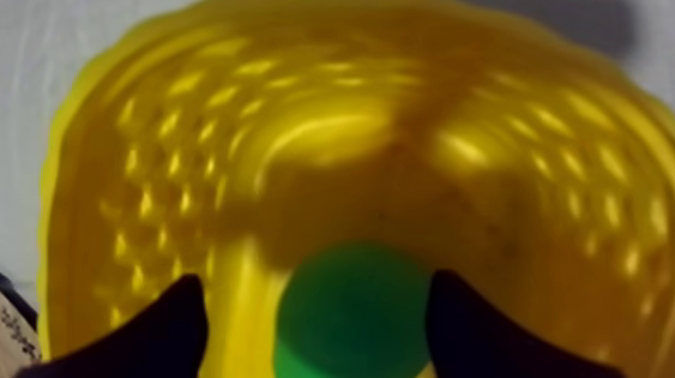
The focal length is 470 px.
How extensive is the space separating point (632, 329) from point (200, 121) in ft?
0.52

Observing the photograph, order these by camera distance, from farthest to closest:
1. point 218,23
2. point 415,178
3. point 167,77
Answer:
point 415,178
point 167,77
point 218,23

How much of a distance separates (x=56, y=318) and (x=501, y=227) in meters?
0.17

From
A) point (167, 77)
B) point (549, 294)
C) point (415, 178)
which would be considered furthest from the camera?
point (415, 178)

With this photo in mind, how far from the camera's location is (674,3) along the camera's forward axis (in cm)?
16.4

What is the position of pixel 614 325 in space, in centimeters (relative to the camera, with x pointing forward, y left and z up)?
(12.6, -8.9, -4.4)

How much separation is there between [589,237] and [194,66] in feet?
0.46

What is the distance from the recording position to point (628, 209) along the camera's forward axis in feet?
0.39

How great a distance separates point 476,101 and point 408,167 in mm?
50

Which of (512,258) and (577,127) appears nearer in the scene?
(577,127)

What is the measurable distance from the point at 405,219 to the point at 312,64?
81mm

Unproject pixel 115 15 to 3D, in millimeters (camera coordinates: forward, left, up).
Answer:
(216, 118, 93)

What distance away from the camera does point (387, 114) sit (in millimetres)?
188

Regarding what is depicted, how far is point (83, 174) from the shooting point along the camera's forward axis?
11.8cm

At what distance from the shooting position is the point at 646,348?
108 millimetres

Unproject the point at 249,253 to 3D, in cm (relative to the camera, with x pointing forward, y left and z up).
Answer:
(21.2, 4.0, -3.0)

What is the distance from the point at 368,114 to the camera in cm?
19.0

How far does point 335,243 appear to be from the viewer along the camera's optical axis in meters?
0.20

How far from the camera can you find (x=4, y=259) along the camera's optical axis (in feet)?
0.83

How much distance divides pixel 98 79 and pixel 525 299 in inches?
6.94

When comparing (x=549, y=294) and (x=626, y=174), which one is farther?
(x=549, y=294)

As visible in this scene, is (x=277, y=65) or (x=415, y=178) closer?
(x=277, y=65)

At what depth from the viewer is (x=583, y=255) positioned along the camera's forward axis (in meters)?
0.15
